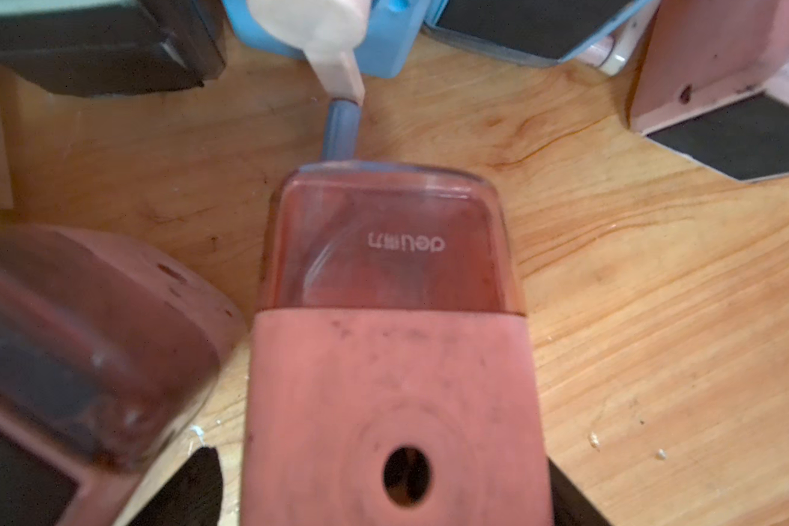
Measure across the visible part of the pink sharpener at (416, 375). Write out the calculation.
Actual size: about 4.9 cm
Opposite edges: (248, 375), (534, 375)
Size in pixels = 534 - 248 = 286 px
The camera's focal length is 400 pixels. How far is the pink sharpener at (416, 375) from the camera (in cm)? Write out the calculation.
Depth = focal length * actual size / size in pixels = 400 * 4.9 / 286 = 6.9 cm
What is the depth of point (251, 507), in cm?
6.1
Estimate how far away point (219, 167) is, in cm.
13.7
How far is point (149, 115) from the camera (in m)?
0.135
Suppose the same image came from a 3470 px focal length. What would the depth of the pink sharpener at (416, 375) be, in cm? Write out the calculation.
Depth = focal length * actual size / size in pixels = 3470 * 4.9 / 286 = 59.5 cm
